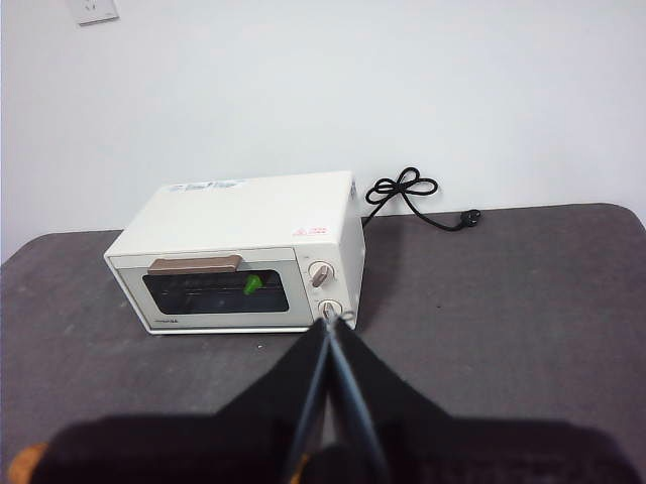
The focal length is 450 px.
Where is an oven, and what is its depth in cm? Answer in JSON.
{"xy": [237, 253], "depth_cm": 64.7}
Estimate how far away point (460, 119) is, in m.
0.88
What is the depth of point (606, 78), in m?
0.81
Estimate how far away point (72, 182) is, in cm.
108.4
